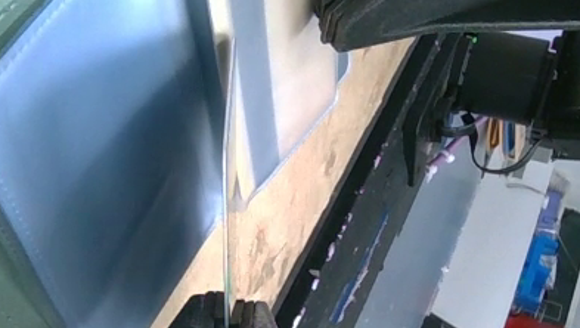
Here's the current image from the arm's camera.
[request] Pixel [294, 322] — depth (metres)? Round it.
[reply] Its depth is about 0.32 m.
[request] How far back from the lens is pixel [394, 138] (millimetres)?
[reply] It's about 408 mm away.
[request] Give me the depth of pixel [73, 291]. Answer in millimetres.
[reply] Around 130 mm.
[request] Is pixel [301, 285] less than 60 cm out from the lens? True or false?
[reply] True
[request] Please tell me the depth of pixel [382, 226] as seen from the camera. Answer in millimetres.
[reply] 430 mm.
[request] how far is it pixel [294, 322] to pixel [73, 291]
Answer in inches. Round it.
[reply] Approximately 8 in.
